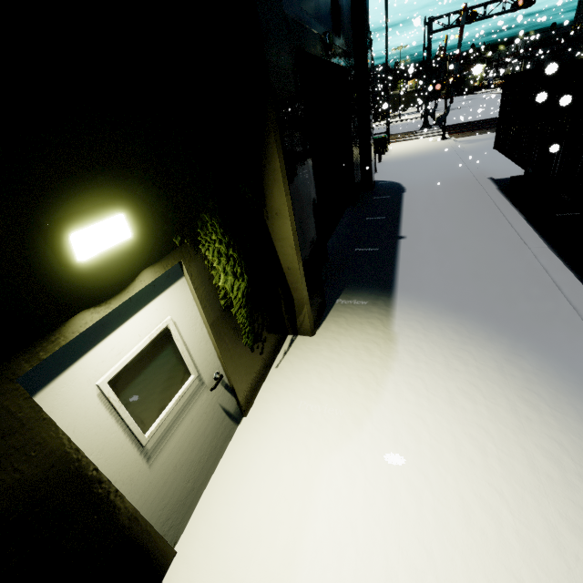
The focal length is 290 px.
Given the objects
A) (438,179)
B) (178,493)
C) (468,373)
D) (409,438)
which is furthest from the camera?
(438,179)

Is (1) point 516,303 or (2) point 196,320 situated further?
(1) point 516,303

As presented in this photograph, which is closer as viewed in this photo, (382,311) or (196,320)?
(196,320)

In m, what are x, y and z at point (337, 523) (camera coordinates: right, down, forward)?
(0.44, 2.22, 2.79)

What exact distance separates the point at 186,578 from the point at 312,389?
2.34m

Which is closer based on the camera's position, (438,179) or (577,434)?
(577,434)

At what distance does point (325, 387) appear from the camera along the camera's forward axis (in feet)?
13.7

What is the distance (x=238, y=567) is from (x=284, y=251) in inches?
142

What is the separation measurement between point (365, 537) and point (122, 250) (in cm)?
325

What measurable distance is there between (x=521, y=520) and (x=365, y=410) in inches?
65.7

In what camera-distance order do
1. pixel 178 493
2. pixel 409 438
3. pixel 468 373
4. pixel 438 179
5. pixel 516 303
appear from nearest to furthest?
pixel 178 493
pixel 409 438
pixel 468 373
pixel 516 303
pixel 438 179

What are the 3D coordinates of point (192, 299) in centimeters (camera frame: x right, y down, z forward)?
(-103, 8, 303)

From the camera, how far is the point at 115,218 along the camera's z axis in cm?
197

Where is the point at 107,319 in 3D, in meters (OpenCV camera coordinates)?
(-1.37, 0.21, 2.17)

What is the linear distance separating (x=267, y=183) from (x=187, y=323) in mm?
2173

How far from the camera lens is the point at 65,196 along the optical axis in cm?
184

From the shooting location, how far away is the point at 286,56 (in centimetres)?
378

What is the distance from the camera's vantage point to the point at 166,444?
8.96ft

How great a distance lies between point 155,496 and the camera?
2623mm

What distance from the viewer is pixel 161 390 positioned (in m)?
2.69

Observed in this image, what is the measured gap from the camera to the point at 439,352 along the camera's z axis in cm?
438

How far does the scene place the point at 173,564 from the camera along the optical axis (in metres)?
2.75

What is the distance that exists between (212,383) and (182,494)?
1.08 metres
